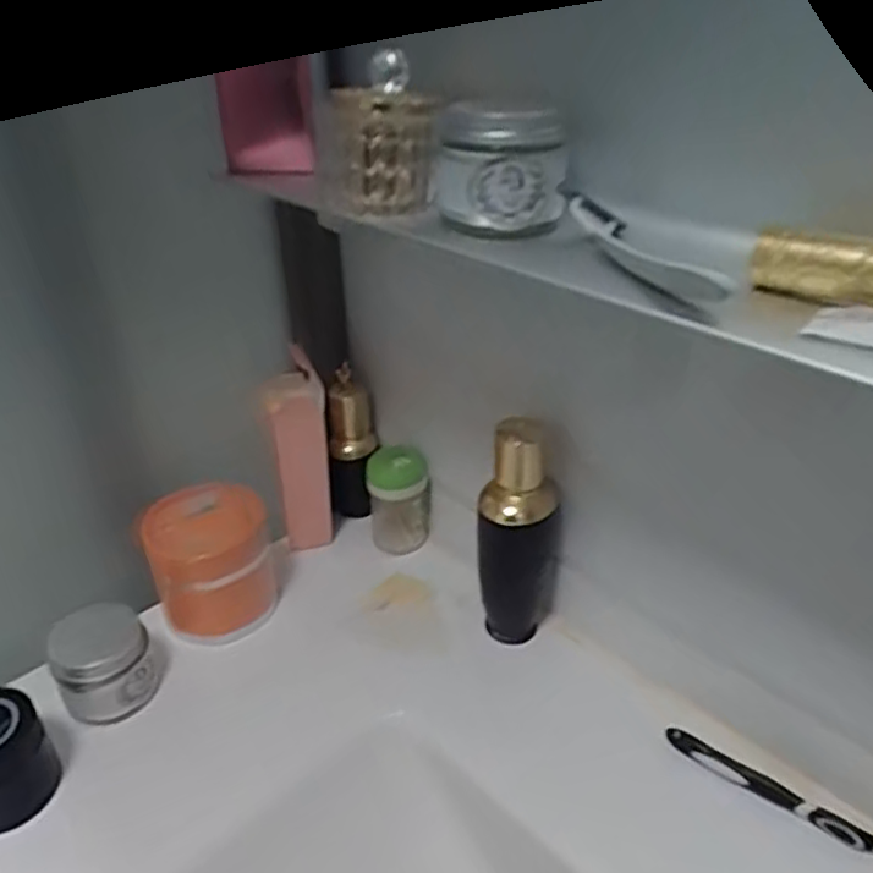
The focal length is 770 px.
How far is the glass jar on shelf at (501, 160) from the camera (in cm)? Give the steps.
Opposite edges: (501, 101), (501, 237)
Real size: about 6.5 cm
Size in the image = 237 - 101 = 136 px
Distance from the camera = focal length * real size / size in the image = 770 * 6.5 / 136 = 36.8 cm
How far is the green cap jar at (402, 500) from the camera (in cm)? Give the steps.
Opposite edges: (392, 445), (405, 554)
Real size: about 9.1 cm
Size in the image = sqrt((405 - 392)^2 + (554 - 445)^2) = 110 px
Distance from the camera = focal length * real size / size in the image = 770 * 9.1 / 110 = 63.7 cm
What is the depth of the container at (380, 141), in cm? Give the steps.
Opposite edges: (380, 49), (380, 216)
Real size: about 8.5 cm
Size in the image = 216 - 49 = 167 px
Distance from the camera = focal length * real size / size in the image = 770 * 8.5 / 167 = 39.2 cm
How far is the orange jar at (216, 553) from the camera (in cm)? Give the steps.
Opposite edges: (208, 483), (208, 643)
Real size: about 11.6 cm
Size in the image = 643 - 483 = 160 px
Distance from the camera = focal length * real size / size in the image = 770 * 11.6 / 160 = 55.8 cm
